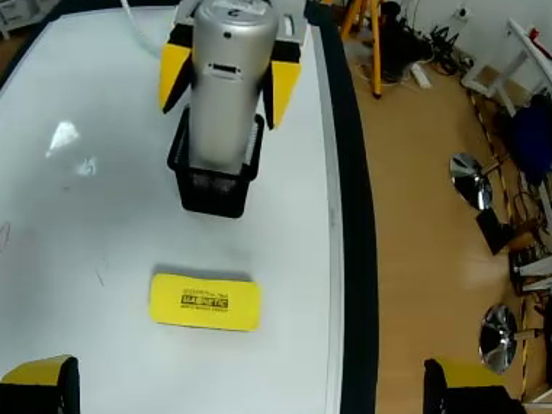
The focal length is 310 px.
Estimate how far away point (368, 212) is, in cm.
37.9
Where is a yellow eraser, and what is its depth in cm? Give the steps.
Position in the image: (222, 304)
Opposite edges: (150, 297), (259, 307)
Size in the image = sqrt((259 - 150)^2 + (307 - 297)^2) = 109 px
Physical size: about 10.8 cm
Depth = focal length * physical size / size in the image = 310 * 10.8 / 109 = 30.7 cm
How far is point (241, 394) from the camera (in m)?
0.29
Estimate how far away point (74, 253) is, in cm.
31.4
